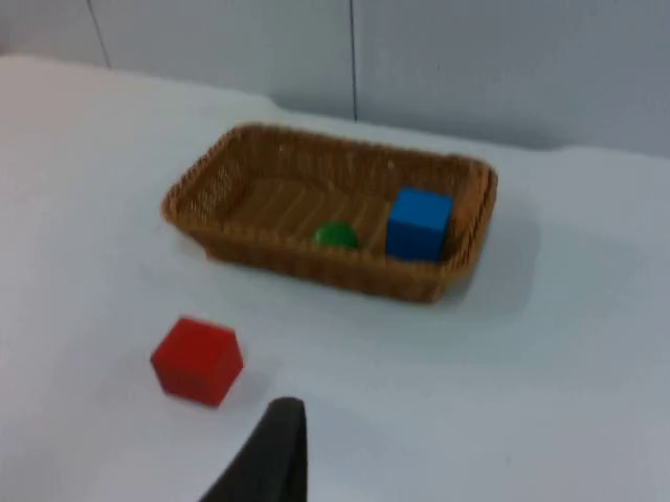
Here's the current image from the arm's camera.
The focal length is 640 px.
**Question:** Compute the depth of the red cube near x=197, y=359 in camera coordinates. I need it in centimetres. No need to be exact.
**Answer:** Roughly 47 cm.

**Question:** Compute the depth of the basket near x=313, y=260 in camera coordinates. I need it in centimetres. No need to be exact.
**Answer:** Roughly 55 cm.

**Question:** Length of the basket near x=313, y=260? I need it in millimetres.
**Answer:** Roughly 298 mm.

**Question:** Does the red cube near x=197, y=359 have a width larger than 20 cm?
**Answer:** No

